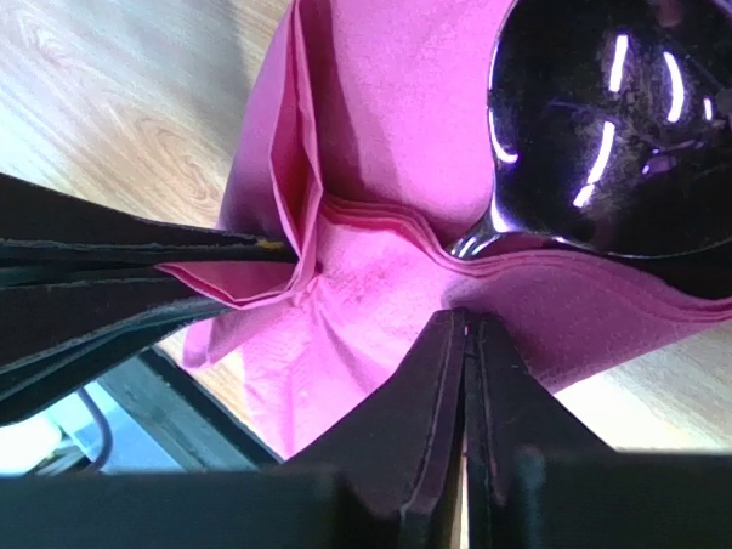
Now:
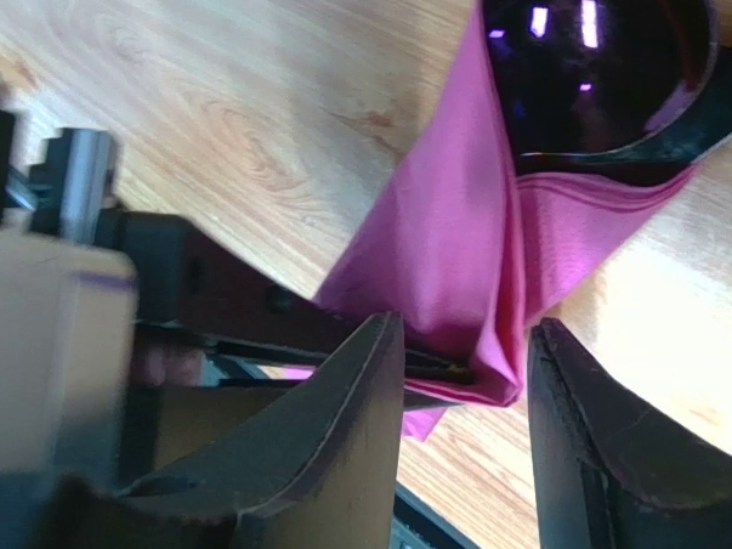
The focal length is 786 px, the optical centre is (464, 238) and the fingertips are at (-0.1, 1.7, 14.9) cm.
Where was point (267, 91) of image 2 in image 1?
[201, 113]
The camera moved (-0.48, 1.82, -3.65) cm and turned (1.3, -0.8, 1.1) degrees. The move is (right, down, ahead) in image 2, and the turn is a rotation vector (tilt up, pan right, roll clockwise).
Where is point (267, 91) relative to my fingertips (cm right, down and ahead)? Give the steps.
In image 1: (201, 113)
Lens distortion: small
With the camera's turn undone = (201, 113) rotated by (-1.3, 0.8, -1.1) degrees = (212, 137)
Disparity in x = 212 - 267 = -55 px
Pixels from centre = 212 - 464 = -252 px
Depth = (focal length * move right - pixels from centre * move ahead) / disparity = (786 * (-0.48) - (-252) * (-3.65)) / (-55) = (-377.28 - 919.8) / (-55) = -1297.08 / (-55) = 23.6 cm
Right of the camera = (x - centre x) * depth / focal length = (267 - 464) * 23.6 / 786 = -5.9 cm
Down from the camera = (y - centre y) * depth / focal length = (91 - 238) * 23.6 / 786 = -4.4 cm
From the fingertips = (right, down, depth) - fingertips = (-5.9, -4.4, 23.6) - (-0.1, 1.7, 14.9) = (-5.8, -6.1, 8.7) cm
Would the fingertips close on that exact spot? no
